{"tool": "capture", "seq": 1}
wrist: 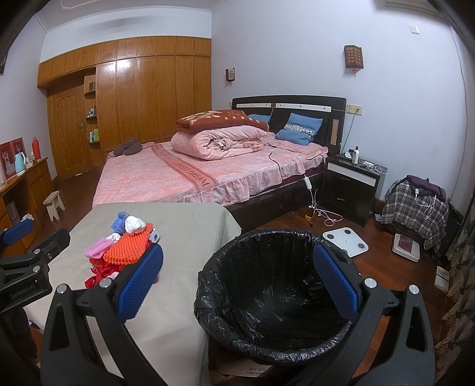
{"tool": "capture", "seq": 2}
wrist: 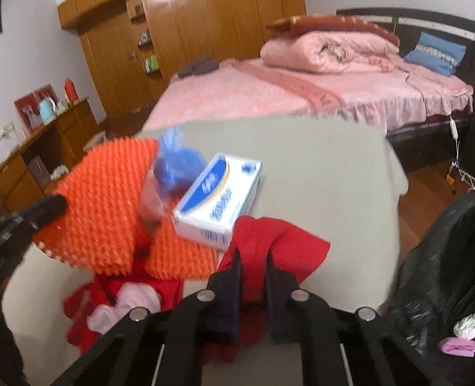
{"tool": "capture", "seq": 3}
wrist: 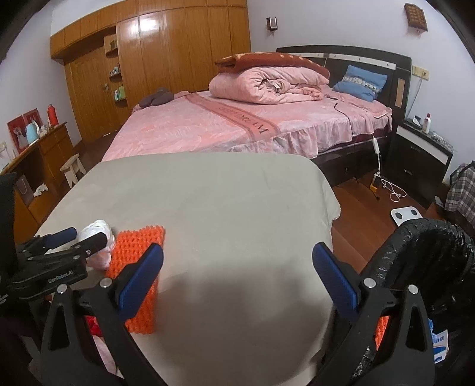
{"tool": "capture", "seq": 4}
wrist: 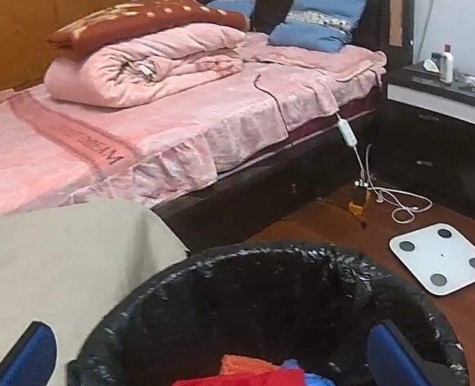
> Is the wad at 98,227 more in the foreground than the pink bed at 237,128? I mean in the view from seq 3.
Yes.
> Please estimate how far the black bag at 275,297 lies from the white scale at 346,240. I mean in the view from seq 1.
I'd say 0.94 m.
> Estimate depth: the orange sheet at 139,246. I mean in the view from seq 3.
Its depth is about 0.18 m.
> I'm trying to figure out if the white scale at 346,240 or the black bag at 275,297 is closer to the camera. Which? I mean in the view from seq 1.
Should be the black bag.
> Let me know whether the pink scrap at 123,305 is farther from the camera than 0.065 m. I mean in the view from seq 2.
Yes.
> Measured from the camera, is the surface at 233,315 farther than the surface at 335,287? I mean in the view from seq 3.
Yes.
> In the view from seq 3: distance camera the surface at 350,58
The surface at 350,58 sits about 1.13 m away.
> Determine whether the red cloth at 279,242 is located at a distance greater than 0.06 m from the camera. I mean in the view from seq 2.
Yes.
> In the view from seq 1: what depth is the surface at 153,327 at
0.24 m from the camera.
